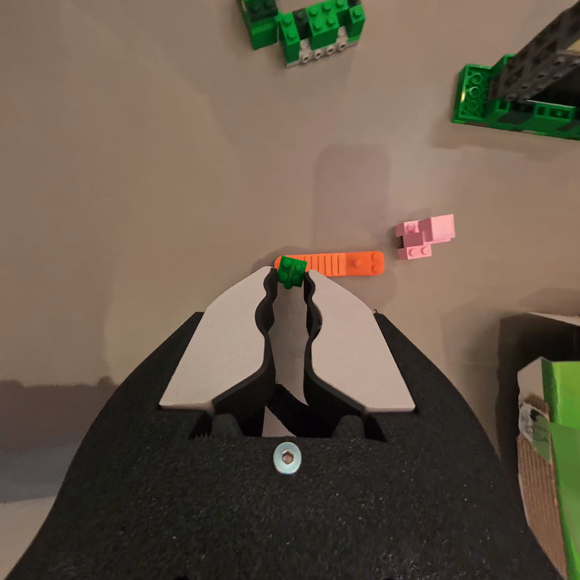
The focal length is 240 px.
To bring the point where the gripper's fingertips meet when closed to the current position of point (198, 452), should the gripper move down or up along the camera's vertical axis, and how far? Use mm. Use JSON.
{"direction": "down", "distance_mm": 43}

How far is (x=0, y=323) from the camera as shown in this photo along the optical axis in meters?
0.165

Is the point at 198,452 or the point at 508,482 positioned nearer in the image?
the point at 198,452

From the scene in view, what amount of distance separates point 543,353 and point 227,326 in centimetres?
23.4

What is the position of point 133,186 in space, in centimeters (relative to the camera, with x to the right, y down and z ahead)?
(-10.3, -6.8, 15.9)

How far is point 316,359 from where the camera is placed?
0.248ft

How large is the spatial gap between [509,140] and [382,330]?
181mm

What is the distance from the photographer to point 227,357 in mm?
76

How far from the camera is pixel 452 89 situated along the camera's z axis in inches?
6.31

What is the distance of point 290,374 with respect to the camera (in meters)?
0.177

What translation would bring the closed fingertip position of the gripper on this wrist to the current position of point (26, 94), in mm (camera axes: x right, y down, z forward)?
(-164, -112, 8)

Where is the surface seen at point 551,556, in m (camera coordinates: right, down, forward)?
(0.163, 0.167, 0.152)

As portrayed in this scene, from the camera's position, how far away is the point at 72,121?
154 mm

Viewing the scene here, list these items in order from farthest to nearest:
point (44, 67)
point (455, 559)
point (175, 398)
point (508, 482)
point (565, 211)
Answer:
1. point (508, 482)
2. point (565, 211)
3. point (44, 67)
4. point (175, 398)
5. point (455, 559)

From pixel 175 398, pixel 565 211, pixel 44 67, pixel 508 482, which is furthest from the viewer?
pixel 508 482

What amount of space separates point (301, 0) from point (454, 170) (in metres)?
0.145

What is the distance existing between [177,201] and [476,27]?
0.224m

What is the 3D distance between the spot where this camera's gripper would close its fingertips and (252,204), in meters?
0.058

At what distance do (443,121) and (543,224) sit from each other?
0.102 meters

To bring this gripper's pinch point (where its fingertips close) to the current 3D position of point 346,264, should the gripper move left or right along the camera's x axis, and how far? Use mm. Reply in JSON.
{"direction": "right", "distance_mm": 38}

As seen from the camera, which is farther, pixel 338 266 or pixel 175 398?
pixel 338 266

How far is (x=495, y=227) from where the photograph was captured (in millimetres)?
171

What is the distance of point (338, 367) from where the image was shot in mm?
73

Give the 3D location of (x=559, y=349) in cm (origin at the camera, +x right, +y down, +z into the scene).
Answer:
(20.1, 4.5, 18.2)

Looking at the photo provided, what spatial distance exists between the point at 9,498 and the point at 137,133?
27.6cm

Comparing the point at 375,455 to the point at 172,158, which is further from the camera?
the point at 172,158

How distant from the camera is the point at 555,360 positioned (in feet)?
0.599
